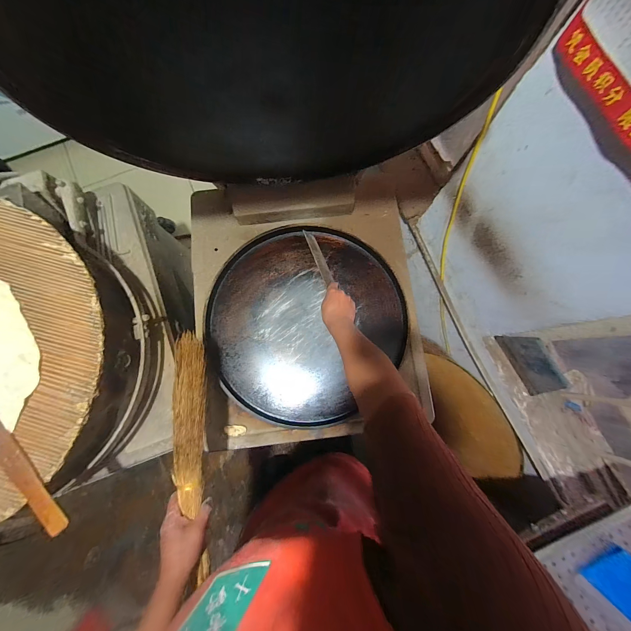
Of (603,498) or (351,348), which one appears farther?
(603,498)

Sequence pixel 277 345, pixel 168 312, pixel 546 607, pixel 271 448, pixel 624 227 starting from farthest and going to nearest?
pixel 271 448, pixel 168 312, pixel 277 345, pixel 624 227, pixel 546 607

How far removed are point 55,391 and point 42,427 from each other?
2.57 inches

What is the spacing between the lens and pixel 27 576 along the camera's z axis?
4.416ft

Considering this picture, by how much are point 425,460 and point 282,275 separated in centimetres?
56.1

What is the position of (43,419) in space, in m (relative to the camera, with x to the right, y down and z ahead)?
(-0.492, 0.188, 0.480)

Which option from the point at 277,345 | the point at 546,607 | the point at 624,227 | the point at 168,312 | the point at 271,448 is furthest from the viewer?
the point at 271,448

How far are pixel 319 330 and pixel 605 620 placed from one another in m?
0.862

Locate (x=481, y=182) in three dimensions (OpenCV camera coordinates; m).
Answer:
(0.371, -0.298, 0.594)

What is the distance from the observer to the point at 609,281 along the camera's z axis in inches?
17.75

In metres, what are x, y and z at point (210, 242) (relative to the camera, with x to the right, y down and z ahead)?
(-0.309, -0.216, 0.784)

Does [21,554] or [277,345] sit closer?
[277,345]

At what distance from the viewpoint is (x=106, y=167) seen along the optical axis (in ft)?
5.909

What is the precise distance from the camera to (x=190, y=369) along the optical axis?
547 millimetres

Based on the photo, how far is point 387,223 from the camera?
0.791m

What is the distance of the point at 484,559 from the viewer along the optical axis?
0.759 ft

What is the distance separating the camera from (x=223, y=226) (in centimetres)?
79.2

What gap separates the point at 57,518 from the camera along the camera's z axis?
17.51 inches

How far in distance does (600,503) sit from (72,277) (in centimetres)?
140.5

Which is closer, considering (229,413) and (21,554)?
(229,413)

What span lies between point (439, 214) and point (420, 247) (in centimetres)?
14.2

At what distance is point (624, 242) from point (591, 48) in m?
0.268

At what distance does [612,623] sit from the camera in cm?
55.2
